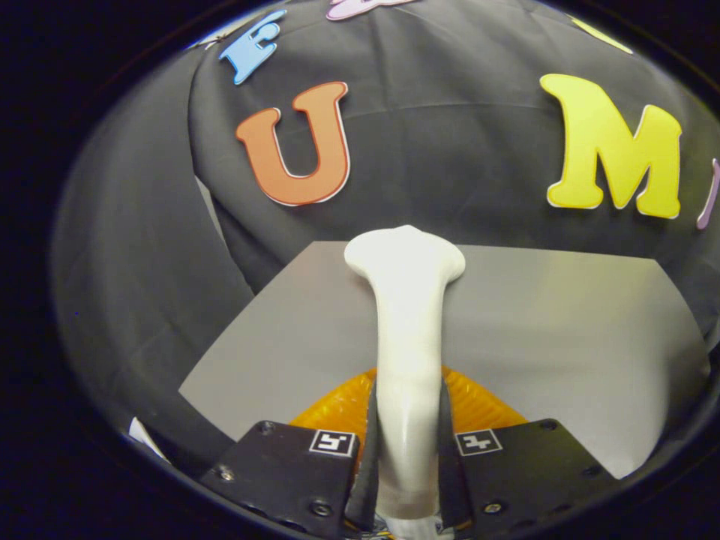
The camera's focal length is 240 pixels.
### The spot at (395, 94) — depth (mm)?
284 mm

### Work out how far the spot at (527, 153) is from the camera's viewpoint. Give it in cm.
27.4 cm

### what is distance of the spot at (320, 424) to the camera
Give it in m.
0.080 m

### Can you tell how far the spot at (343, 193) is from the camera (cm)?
43.3 cm

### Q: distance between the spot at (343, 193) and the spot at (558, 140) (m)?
0.402 m

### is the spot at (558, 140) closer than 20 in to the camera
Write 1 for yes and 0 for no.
1

